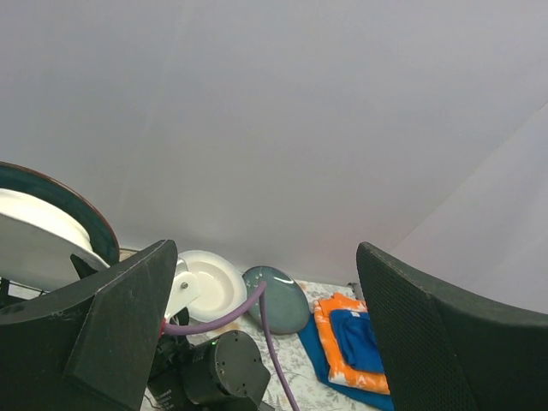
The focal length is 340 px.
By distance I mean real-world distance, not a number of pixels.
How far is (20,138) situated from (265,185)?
50.1cm

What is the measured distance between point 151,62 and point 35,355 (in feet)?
2.008

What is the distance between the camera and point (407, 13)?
1.978 feet

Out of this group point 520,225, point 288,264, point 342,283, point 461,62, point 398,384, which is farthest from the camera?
point 342,283

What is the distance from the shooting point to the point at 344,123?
0.735 metres

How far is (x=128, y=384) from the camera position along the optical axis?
10.2cm

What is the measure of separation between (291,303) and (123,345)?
871 mm

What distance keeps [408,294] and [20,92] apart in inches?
27.72

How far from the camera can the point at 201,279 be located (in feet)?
2.782

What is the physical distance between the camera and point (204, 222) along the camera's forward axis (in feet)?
2.788

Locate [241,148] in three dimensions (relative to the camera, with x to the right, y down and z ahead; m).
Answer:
(-0.055, -0.130, 0.729)

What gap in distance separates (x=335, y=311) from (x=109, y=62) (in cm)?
78.3

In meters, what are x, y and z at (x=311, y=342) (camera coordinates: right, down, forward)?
(0.114, 0.344, 0.864)

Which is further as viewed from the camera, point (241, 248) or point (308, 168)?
point (241, 248)

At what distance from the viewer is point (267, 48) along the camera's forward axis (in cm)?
60.0

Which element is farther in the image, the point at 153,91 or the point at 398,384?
the point at 153,91

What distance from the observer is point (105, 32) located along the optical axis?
537 mm

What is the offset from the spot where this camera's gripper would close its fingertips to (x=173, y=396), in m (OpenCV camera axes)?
(-0.088, 0.160, 0.166)

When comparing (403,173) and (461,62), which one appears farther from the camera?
(403,173)

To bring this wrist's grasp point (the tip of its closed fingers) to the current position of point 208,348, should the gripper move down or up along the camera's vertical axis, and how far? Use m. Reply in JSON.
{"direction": "down", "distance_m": 0.105}

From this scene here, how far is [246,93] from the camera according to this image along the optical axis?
25.53 inches

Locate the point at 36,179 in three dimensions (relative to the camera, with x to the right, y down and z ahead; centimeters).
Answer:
(-23.0, -2.9, 33.0)

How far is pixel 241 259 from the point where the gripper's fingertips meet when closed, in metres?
0.836

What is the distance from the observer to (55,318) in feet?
0.220

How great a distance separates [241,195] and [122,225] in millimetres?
297

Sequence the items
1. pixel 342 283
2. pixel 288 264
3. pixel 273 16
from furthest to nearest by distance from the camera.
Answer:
1. pixel 342 283
2. pixel 288 264
3. pixel 273 16

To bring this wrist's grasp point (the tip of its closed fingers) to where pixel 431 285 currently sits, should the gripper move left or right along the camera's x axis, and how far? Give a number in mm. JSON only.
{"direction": "right", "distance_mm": 47}
